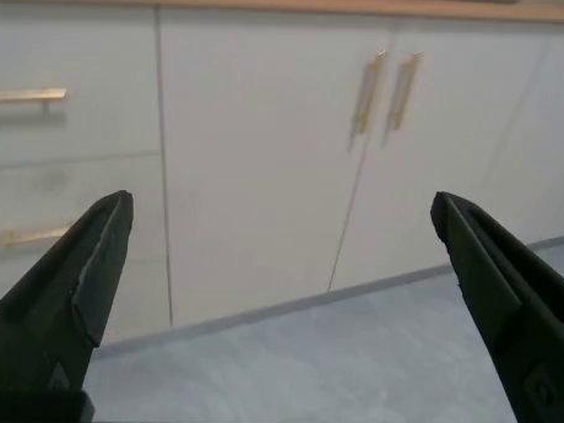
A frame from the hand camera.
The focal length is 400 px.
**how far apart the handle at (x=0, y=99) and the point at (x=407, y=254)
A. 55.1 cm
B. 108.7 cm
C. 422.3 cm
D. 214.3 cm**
B

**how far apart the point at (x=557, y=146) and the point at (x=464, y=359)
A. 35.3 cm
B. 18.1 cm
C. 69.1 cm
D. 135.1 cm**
C

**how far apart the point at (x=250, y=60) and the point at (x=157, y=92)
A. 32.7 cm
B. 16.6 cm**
B

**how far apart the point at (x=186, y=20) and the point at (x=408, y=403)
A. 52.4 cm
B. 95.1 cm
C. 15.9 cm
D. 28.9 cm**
B

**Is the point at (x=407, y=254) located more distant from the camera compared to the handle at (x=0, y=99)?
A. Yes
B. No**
A

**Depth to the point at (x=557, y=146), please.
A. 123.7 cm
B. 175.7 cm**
A

